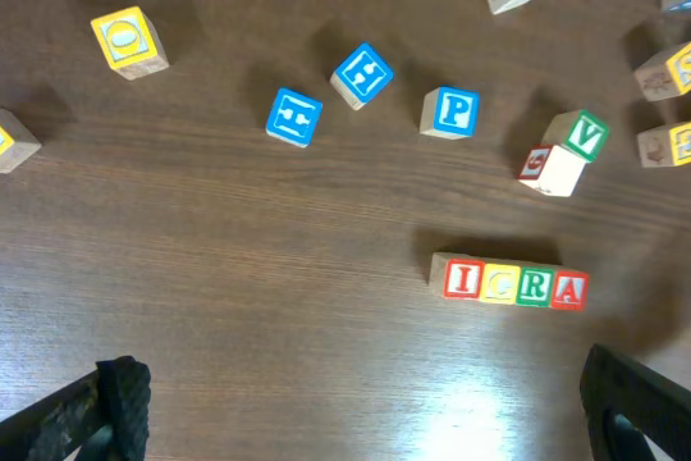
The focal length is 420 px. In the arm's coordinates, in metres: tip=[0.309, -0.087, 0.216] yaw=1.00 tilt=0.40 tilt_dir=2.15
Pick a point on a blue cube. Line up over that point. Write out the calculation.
Blue cube: pixel (296, 109)
Spot straight below the gripper: (300, 247)
Offset right in the image ≈ -0.004 m
Offset up in the image ≈ 0.097 m
Image right, in the arm's axes = (cos(yaw), sin(yaw)) = (cos(1.00), sin(1.00)) = (0.540, 0.841)
Image up, in the arm's axes = (-sin(yaw), cos(yaw)) = (-0.841, 0.540)
Move = offset right × image right + offset up × image up = -0.004 × (0.540, 0.841) + 0.097 × (-0.841, 0.540) = (-0.084, 0.049) m
New position = tip + move = (0.309, -0.087) + (-0.084, 0.049) = (0.225, -0.038) m
Length of the move = √((-0.084)² + 0.049²) = 0.097 m
Already lined up (within 0.02 m)? 0.097 ≥ 0.02, so no
